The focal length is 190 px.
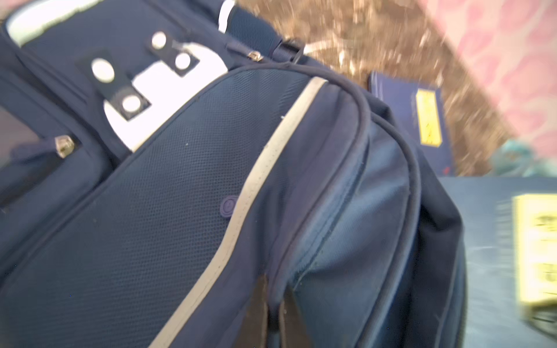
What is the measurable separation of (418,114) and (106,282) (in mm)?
432

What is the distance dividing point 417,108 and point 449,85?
0.140 metres

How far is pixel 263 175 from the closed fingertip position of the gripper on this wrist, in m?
0.054

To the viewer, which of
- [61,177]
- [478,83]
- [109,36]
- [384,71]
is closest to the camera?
[61,177]

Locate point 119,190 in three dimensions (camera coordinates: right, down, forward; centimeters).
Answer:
(-9.1, 1.0, 11.6)

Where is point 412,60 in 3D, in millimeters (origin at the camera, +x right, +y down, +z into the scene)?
(284, -212, 389)

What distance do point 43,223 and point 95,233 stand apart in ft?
0.101

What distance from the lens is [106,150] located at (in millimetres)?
131

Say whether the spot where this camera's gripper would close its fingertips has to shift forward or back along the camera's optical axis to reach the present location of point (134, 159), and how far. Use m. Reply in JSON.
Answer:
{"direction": "forward", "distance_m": 0.028}

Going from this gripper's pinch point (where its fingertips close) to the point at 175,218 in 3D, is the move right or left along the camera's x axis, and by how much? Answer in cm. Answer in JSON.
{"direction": "left", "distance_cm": 5.4}

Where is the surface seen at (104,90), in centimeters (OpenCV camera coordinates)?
(-11.8, -5.5, 13.7)

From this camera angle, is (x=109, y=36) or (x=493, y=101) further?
(x=493, y=101)

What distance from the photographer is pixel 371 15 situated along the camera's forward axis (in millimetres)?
397

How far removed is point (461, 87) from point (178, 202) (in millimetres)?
565

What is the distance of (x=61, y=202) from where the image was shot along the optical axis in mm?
113

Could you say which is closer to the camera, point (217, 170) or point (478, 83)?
point (217, 170)

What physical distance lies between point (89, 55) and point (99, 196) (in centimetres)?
10.2

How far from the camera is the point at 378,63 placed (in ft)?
1.189

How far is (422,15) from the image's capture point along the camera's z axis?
0.440 m

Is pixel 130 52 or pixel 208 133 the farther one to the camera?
pixel 130 52

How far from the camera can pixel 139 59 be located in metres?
0.160

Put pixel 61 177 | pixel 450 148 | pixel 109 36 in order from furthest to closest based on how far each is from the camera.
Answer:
pixel 450 148 → pixel 109 36 → pixel 61 177

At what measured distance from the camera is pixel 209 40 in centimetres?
18.8

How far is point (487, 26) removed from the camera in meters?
0.421

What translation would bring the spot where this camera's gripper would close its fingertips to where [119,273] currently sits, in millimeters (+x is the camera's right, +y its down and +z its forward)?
(-77, -3, 6)

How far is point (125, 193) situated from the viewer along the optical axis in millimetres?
116

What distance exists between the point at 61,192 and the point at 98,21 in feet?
0.451
